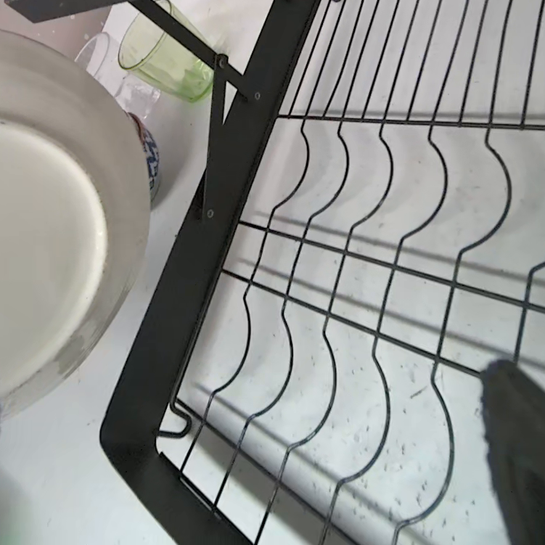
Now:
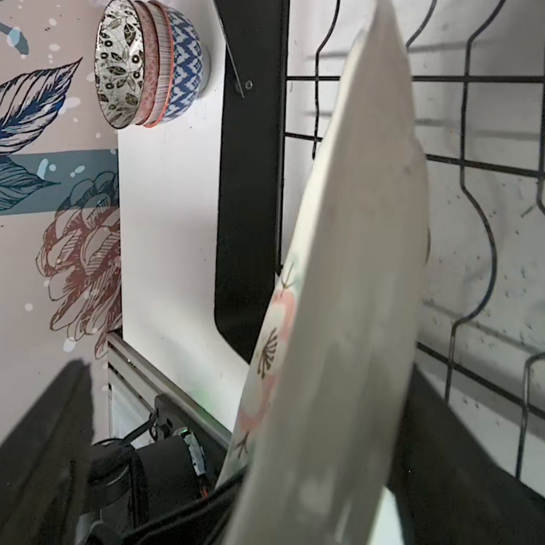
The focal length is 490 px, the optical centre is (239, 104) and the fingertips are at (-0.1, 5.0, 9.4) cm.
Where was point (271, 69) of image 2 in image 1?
[230, 208]
